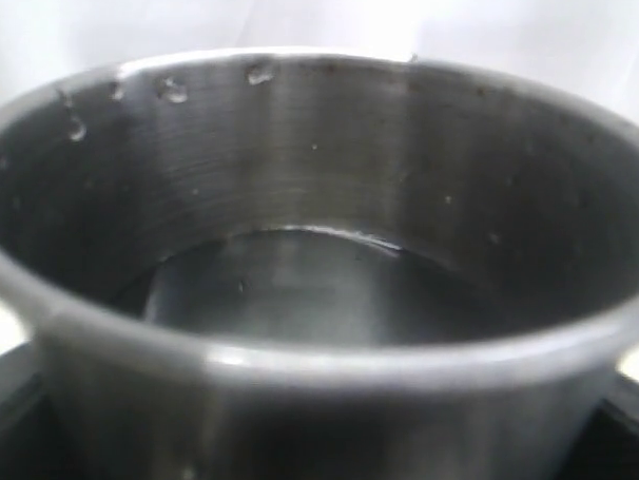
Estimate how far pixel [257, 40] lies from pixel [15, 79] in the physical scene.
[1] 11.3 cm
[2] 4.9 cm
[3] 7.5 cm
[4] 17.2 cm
1
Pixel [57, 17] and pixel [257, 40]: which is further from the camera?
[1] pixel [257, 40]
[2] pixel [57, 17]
1
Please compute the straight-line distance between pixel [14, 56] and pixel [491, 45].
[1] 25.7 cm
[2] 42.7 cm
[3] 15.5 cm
1
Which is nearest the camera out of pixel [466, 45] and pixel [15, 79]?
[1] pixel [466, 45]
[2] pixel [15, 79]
2
